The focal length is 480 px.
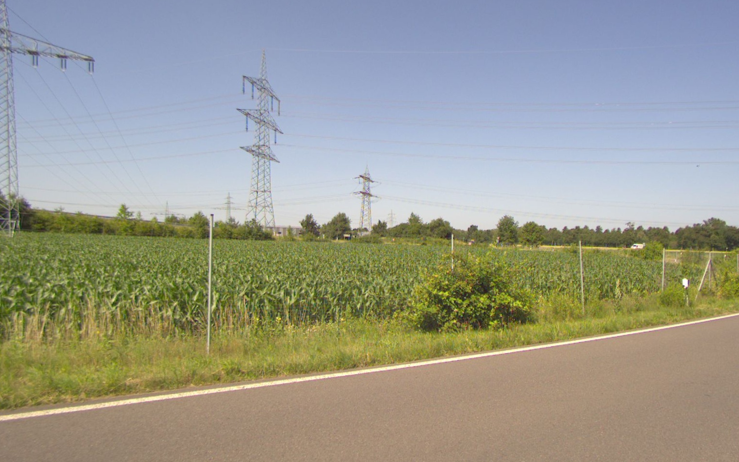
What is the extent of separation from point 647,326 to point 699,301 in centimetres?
692

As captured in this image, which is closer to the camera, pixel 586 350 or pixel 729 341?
pixel 586 350

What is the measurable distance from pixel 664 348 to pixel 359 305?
23.4 feet

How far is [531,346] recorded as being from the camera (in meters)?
7.88

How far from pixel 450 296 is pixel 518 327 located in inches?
60.1

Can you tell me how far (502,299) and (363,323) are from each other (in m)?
2.83

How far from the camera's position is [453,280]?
9604mm

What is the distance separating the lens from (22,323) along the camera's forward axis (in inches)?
307

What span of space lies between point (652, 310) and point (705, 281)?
9621mm

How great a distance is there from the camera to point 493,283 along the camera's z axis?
10.6 metres

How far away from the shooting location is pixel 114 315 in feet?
29.0

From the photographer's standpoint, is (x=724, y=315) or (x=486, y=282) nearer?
(x=486, y=282)

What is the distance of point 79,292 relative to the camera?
941 centimetres

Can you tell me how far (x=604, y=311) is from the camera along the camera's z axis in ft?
41.2

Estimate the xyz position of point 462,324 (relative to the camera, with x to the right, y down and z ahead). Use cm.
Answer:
(186, 180, 953)

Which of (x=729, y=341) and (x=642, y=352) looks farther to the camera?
(x=729, y=341)

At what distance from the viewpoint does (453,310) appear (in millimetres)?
9473

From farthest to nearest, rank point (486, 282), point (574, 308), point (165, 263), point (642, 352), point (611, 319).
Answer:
point (165, 263) → point (574, 308) → point (611, 319) → point (486, 282) → point (642, 352)

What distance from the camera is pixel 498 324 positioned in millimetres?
10032

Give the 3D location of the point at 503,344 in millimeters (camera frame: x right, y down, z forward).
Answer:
(2248, 1828, 8001)

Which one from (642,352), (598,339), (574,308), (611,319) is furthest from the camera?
(574,308)

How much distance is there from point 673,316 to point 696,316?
0.67 m

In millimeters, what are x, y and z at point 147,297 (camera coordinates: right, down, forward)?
(-4675, 1346, 9833)
